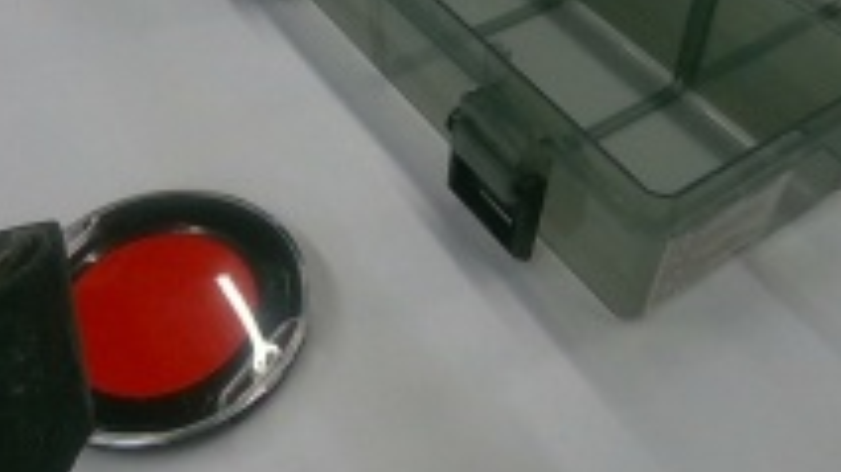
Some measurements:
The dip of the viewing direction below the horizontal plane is 50°.
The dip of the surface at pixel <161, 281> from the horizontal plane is 3°.
